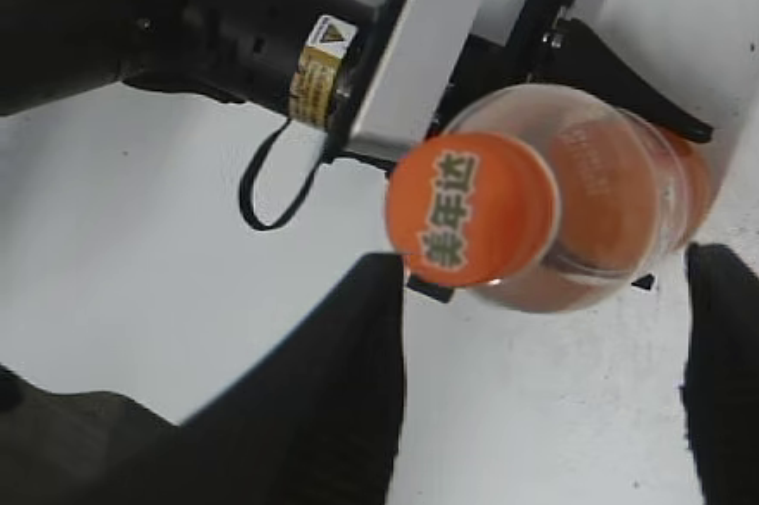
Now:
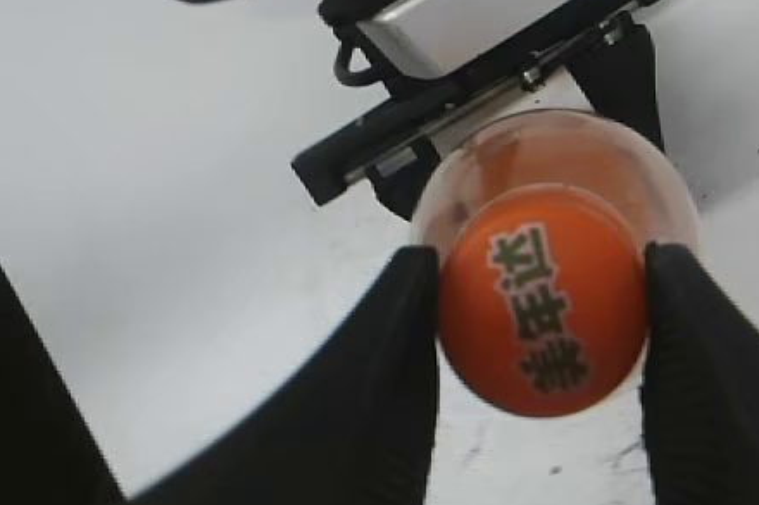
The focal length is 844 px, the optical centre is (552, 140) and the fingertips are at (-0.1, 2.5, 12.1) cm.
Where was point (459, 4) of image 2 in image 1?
[395, 88]
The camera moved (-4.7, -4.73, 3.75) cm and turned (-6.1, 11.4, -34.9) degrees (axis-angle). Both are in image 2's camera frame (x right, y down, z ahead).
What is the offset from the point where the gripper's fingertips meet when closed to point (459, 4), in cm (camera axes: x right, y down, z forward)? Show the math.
Match in image 1: (395, 88)
Lens distortion: small
Without the rotation = (395, 88) rotated by (6.1, -11.4, 34.9) degrees = (310, -142)
Shift in x = 310 − 459 = -149 px
Pixels from centre = 310 − 552 = -242 px
Depth = (focal length × move right − pixels from centre × move ahead) ÷ shift = (844 × (-4.7) − (-242) × 3.75) ÷ (-149) = (-3966.8 − (-907.5)) ÷ (-149) = -3059.3 ÷ (-149) = 20.5 cm
Right of the camera = (x − centre x) × depth ÷ focal length = (459 − 552) × 20.5 ÷ 844 = -2.3 cm
Down from the camera = (y − centre y) × depth ÷ focal length = (4 − 140) × 20.5 ÷ 844 = -3.3 cm
Offset = (right, down, depth) − fingertips = (-2.3, -3.3, 20.5) − (-0.1, 2.5, 12.1) = (-2.2, -5.8, 8.4) cm
Between the fingers? no
